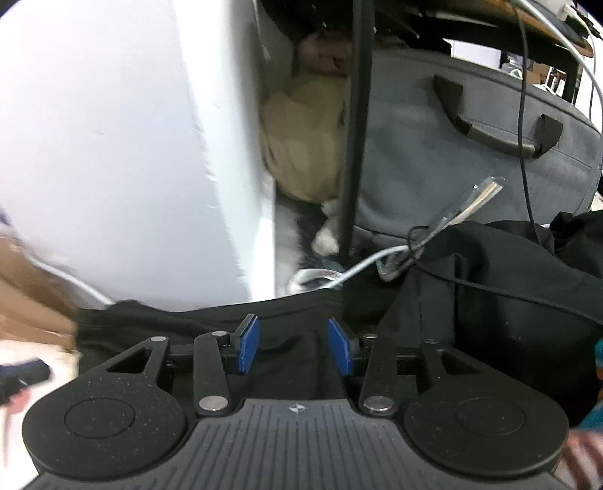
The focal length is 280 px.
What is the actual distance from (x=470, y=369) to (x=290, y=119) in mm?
417

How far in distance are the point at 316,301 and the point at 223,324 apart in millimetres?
80

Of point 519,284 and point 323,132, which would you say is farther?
point 323,132

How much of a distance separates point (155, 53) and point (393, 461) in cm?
16.7

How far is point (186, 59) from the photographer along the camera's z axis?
99 mm

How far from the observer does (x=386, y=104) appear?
280 mm

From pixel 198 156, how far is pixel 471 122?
28.2 cm

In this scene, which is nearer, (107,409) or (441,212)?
(107,409)

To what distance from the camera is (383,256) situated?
34.5cm

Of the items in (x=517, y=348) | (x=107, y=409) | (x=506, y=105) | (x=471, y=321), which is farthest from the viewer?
(x=506, y=105)

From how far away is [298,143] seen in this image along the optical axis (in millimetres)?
402

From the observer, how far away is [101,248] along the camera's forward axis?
0.581 feet

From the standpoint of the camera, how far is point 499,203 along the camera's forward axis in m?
0.26

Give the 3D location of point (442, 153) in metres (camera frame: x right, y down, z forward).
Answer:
(0.165, -0.116, 0.280)

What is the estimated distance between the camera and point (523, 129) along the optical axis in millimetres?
220

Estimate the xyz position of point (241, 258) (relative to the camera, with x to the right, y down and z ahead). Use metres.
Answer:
(-0.043, 0.004, 0.206)

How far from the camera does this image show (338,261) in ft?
1.28

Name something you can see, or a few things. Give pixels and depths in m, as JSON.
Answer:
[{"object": "grey bag", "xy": [470, 150], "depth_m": 0.262}, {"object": "black garment", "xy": [211, 323], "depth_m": 0.221}, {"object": "white wall panel", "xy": [112, 150], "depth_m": 0.126}]
